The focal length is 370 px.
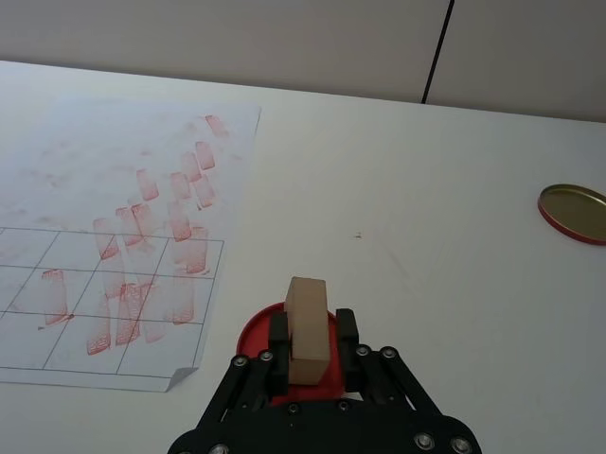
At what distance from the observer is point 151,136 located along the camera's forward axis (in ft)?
1.15

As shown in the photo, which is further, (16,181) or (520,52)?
(520,52)

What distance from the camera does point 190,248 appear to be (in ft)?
0.86

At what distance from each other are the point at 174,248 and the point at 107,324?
6.6 centimetres

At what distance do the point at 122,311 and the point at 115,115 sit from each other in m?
0.23

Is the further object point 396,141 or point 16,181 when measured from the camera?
point 396,141

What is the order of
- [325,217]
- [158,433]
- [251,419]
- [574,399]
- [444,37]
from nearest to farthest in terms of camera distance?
[251,419], [158,433], [574,399], [325,217], [444,37]

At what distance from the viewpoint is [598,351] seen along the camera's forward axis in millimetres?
223

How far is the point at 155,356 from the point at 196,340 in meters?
0.02

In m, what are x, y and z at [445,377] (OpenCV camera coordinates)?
(0.081, 0.084, 0.207)

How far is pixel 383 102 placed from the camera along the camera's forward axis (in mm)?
415

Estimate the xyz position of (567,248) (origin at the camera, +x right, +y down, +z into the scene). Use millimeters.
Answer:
(204, 16, 282)

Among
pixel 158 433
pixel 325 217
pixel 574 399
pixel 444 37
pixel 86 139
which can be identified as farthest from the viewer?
pixel 444 37

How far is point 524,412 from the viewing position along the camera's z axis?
0.20 meters

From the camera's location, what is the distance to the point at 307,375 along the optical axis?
0.17 m

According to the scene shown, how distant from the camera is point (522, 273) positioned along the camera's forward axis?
0.26 metres

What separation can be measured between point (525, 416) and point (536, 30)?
35.1 centimetres

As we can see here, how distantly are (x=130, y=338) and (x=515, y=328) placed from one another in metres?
0.23

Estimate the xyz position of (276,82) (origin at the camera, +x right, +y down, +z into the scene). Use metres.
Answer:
(-0.028, -0.166, 0.427)

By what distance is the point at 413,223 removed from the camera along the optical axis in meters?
0.29

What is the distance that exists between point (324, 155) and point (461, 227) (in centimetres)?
13.5

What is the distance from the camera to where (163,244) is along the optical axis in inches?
10.40

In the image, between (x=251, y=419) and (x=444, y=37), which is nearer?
(x=251, y=419)
